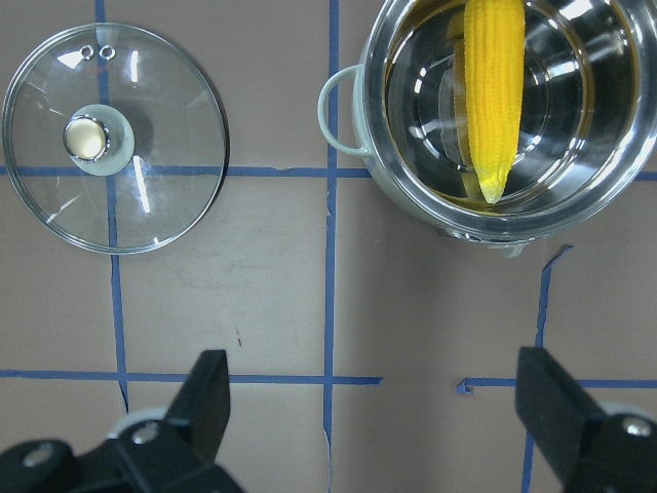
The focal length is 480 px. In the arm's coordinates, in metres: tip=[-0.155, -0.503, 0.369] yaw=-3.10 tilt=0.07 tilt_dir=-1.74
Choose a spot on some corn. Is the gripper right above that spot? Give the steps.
Corn: pixel (494, 30)
Going straight down, the gripper lands at: (350, 232)
Offset right in the image: about 0.118 m
Offset up in the image: about 0.178 m
Image right, in the arm's axes = (cos(yaw), sin(yaw)) = (cos(-3.10), sin(-3.10)) = (-0.999, -0.042)
Image up, in the arm's axes = (-sin(yaw), cos(yaw)) = (0.042, -0.999)
Move = offset right * image right + offset up * image up = 0.118 * (-0.999, -0.042) + 0.178 * (0.042, -0.999) = (-0.110, -0.183) m
Goal = tip + move = (-0.155, -0.503) + (-0.110, -0.183) = (-0.265, -0.686) m
Length of the move = sqrt((-0.110)^2 + (-0.183)^2) = 0.214 m
Lined up (within 0.02 m)? 0.214 >= 0.02, so no
